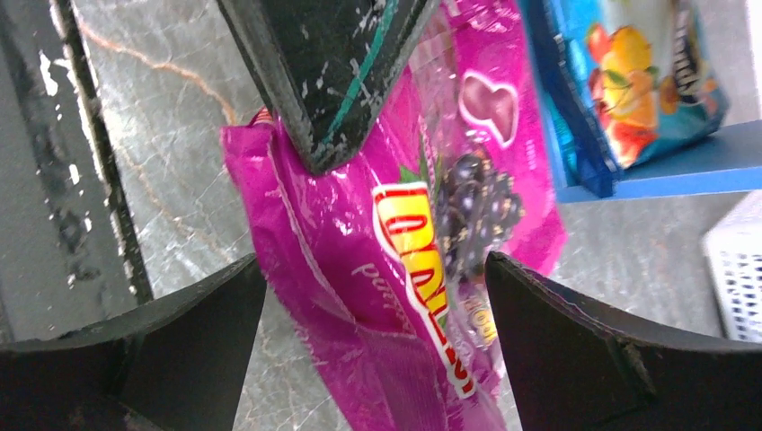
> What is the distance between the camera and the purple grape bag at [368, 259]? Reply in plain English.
9.5 cm, roughly.
